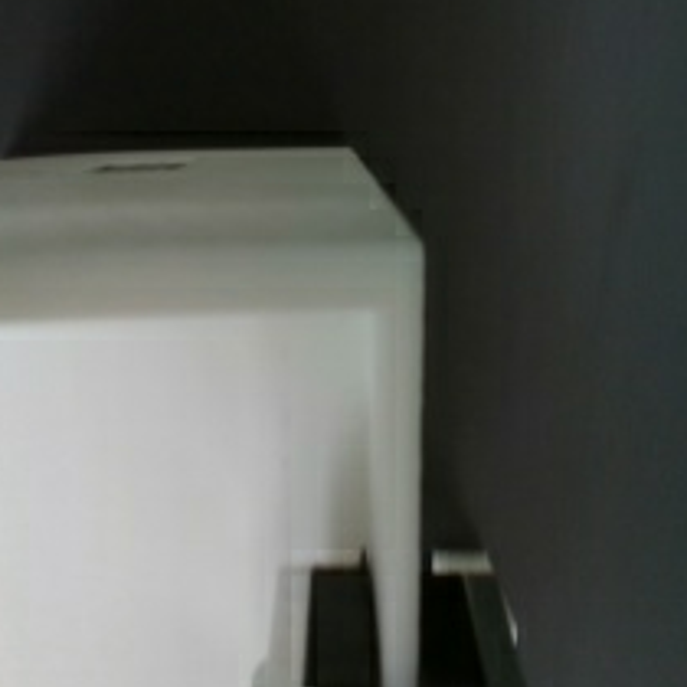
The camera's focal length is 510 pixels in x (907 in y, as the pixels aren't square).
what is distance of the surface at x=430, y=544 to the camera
196 millimeters
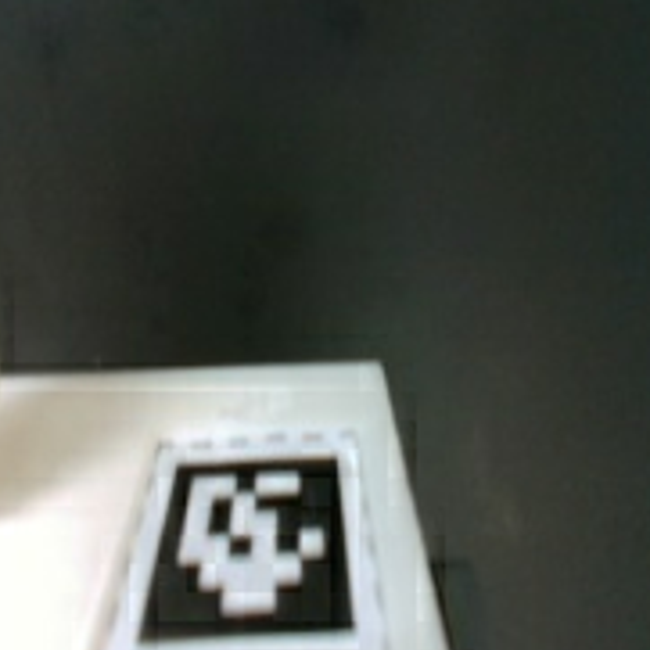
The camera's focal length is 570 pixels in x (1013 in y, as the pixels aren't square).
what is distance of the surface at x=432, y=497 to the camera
146 millimeters
